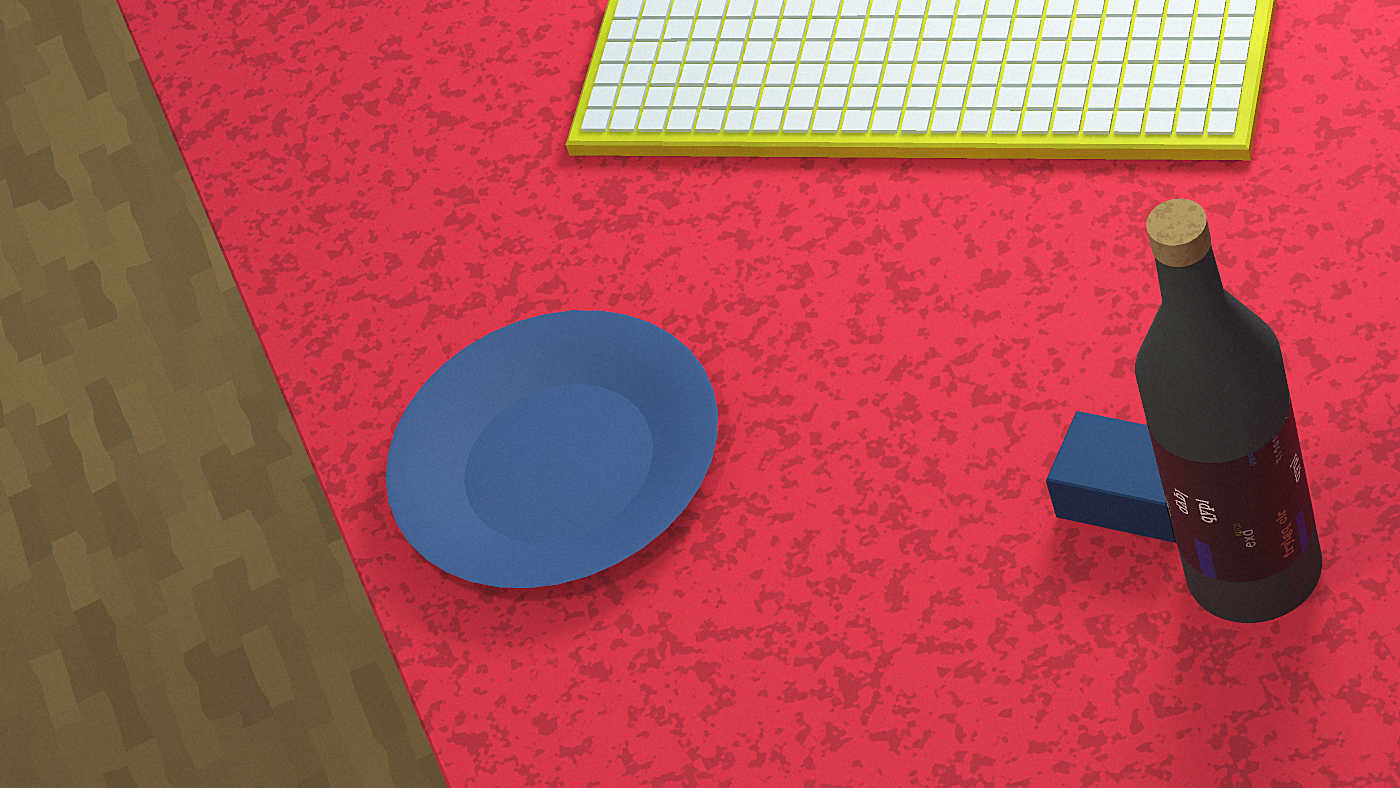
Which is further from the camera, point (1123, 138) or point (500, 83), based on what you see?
point (500, 83)

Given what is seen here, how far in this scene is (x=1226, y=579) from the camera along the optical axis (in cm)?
211.4

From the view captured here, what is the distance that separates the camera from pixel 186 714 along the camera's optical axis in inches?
134.62

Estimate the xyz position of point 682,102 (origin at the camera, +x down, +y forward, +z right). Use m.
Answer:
(-0.183, 2.460, -0.011)

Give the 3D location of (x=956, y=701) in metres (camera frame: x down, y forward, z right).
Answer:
(0.170, 2.159, 0.142)

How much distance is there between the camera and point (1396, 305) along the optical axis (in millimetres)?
2252

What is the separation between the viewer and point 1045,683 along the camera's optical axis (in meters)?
2.152

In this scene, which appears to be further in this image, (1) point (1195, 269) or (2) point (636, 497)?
(2) point (636, 497)

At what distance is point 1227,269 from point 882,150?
0.238 meters

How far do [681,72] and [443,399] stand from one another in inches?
10.99

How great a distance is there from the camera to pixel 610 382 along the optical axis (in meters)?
2.350

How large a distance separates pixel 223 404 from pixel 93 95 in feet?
1.501

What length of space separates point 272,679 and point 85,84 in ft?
2.624

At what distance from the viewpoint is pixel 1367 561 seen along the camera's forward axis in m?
2.150

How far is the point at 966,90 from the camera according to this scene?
2.413 meters

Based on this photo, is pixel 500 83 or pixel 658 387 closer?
pixel 658 387

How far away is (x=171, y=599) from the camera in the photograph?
350.2cm
